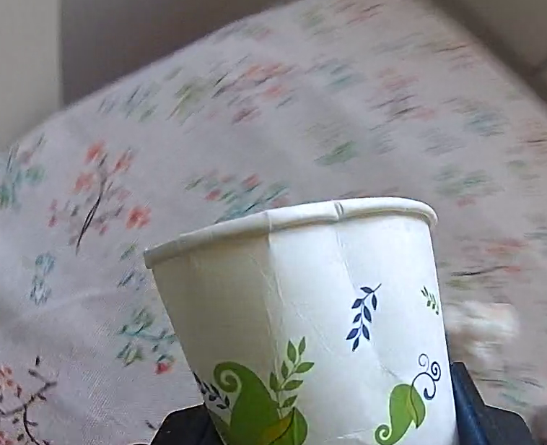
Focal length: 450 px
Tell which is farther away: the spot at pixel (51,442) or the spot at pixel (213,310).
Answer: spot at pixel (51,442)
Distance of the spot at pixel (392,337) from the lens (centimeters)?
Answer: 7.9
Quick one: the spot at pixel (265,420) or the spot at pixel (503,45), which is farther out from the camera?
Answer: spot at pixel (503,45)
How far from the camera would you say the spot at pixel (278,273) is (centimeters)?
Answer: 7.3
